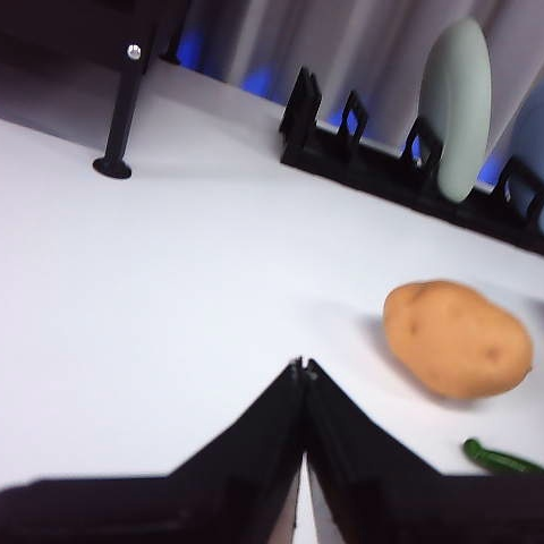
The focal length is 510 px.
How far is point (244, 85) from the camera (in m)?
0.72
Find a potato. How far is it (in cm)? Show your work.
Pixel: (461, 345)
Edges: (387, 296), (517, 383)
Size in the image = √((517 − 387)² + (383 − 296)²) = 156 px
Real size ≈ 9.1 cm
Distance from the camera = focal length × real size / size in the image = 510 × 9.1 / 156 = 29.8 cm
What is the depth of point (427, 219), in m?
0.59
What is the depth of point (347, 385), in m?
0.31
